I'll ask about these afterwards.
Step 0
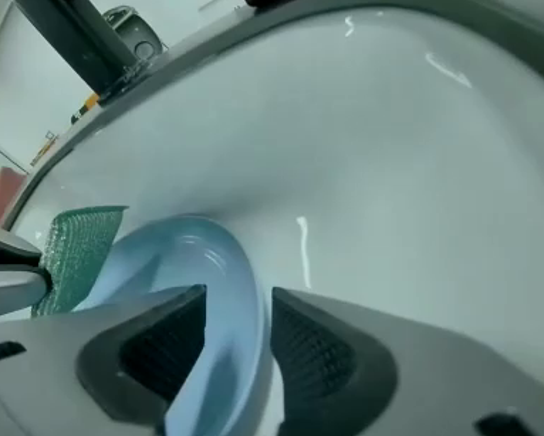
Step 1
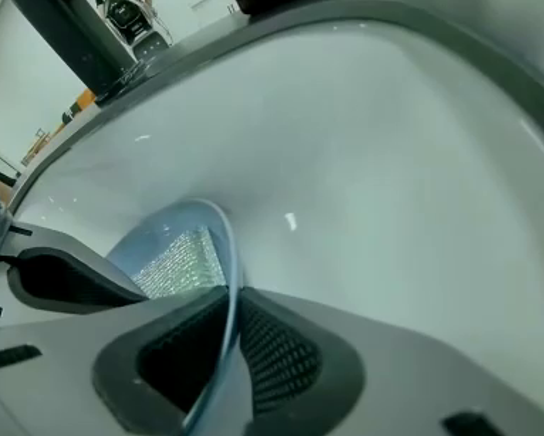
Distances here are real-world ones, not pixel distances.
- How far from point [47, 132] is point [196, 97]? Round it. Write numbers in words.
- One hundred ninety-one inches
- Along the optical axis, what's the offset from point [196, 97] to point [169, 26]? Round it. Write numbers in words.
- Sixty inches
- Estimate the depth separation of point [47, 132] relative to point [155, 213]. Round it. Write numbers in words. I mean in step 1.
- Eighty-eight inches
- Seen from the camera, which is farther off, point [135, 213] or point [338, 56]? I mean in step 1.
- Point [135, 213]
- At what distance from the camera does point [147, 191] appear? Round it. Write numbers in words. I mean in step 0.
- Eight inches
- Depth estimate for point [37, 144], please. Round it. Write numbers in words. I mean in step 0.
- Ninety-three inches
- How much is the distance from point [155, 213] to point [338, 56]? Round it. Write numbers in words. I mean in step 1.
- Nine inches
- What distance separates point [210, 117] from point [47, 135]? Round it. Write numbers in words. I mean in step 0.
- One hundred ninety-three inches
